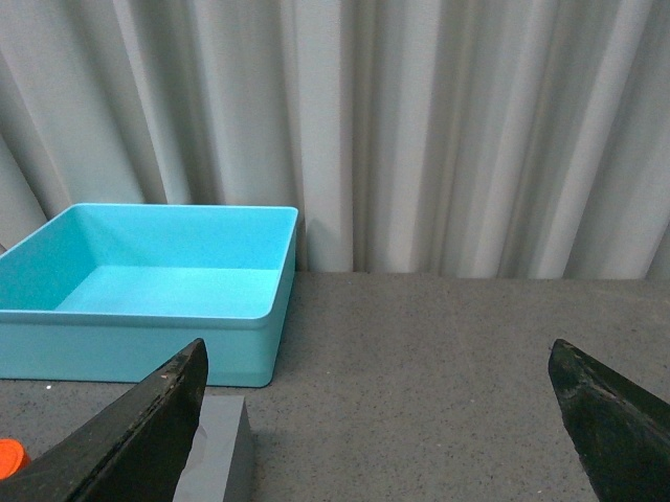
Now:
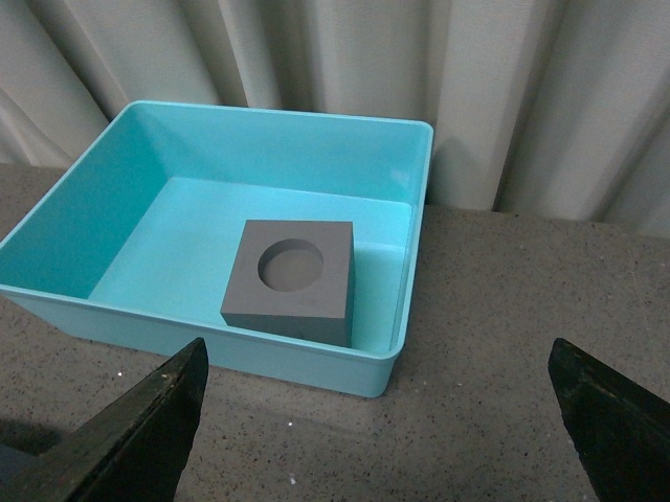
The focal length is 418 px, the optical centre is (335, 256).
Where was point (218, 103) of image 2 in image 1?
[143, 201]
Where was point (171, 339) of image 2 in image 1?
[97, 347]
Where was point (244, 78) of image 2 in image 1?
[165, 183]
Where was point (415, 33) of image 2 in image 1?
[280, 153]
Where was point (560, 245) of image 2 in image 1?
[398, 286]
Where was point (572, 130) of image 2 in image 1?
[389, 208]
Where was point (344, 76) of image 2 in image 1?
[236, 180]
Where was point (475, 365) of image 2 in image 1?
[338, 360]
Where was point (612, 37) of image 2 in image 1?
[392, 150]
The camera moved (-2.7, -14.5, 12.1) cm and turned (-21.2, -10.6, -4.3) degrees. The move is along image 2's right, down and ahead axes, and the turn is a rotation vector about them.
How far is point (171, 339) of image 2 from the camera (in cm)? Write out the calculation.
Same point in image 1: (97, 347)
Lens distortion: small
Without the rotation = (97, 347) rotated by (21.2, 10.6, 4.3) degrees = (192, 175)
Disparity in y = 175 − 339 = -164 px
Pixels from centre = 175 − 256 = -81 px
Depth = (focal length × move down − pixels from centre × move ahead) / disparity = (418 × (-14.5) − (-81) × 12.1) / (-164) = (-6061 − (-980.1)) / (-164) = -5080.9 / (-164) = 31.0 cm
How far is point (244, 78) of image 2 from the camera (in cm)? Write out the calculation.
Same point in image 1: (165, 183)
Lens distortion: small
Without the rotation = (165, 183) rotated by (21.2, 10.6, 4.3) degrees = (245, 2)
Disparity in y = 2 − 78 = -76 px
Pixels from centre = 2 − 256 = -254 px
Depth = (focal length × move down − pixels from centre × move ahead) / disparity = (418 × (-14.5) − (-254) × 12.1) / (-76) = (-6061 − (-3073.4)) / (-76) = -2987.6 / (-76) = 39.3 cm
